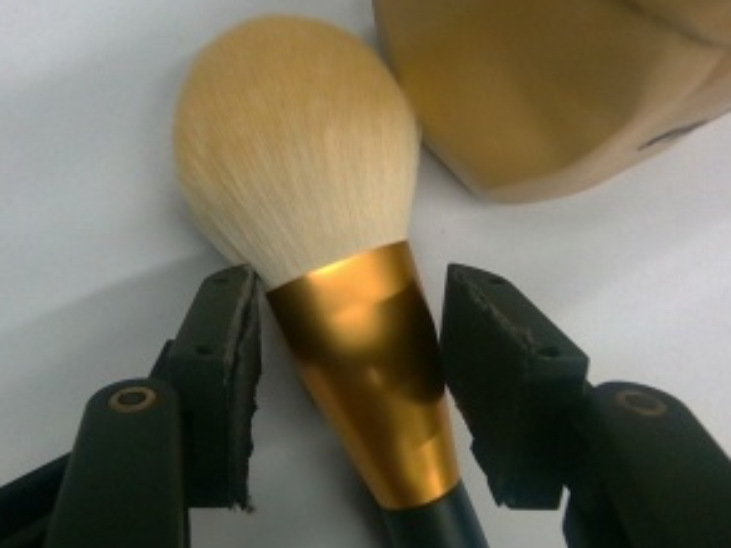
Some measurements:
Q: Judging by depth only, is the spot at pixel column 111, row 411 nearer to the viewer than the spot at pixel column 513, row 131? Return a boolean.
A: True
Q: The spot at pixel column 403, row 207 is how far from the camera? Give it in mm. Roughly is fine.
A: 91 millimeters.
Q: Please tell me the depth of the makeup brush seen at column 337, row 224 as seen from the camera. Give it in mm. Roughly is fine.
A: 84 millimeters.
